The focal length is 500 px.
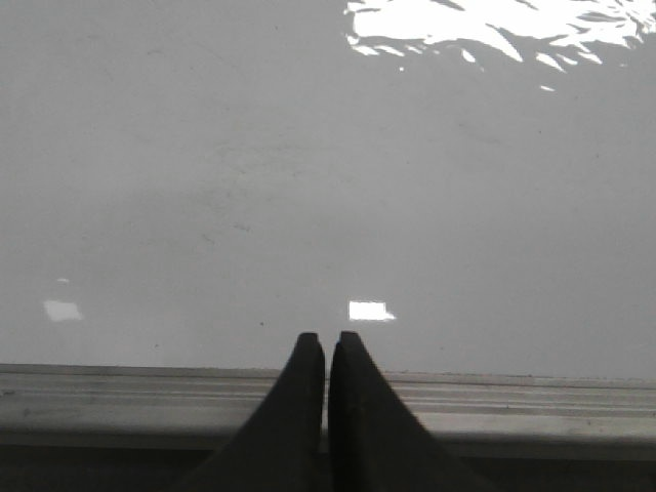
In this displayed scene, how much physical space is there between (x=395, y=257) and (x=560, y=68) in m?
0.089

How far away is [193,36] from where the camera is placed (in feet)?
0.595

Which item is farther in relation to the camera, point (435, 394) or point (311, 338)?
point (435, 394)

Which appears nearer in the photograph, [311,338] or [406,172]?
[311,338]

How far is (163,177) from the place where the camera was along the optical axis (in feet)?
0.584

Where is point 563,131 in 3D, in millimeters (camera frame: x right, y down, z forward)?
(82, -33, 179)

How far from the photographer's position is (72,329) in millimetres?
174

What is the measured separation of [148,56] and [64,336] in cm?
10.1

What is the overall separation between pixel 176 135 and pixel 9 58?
6.5cm

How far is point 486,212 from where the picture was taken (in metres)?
0.177

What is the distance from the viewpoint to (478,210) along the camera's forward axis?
0.177 metres

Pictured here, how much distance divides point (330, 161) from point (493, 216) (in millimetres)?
60

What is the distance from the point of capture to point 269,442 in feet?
0.234

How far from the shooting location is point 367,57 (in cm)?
18.1

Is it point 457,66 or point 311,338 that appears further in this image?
point 457,66

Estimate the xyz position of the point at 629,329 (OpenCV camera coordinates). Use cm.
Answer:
(10.3, 3.5, 17.4)

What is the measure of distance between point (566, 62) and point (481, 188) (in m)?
0.054

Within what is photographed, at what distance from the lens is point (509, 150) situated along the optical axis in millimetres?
178

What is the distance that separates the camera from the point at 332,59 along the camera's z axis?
18.1cm

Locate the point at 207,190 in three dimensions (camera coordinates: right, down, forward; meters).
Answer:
(-0.043, -0.012, 0.178)

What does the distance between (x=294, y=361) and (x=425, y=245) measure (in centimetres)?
9.1
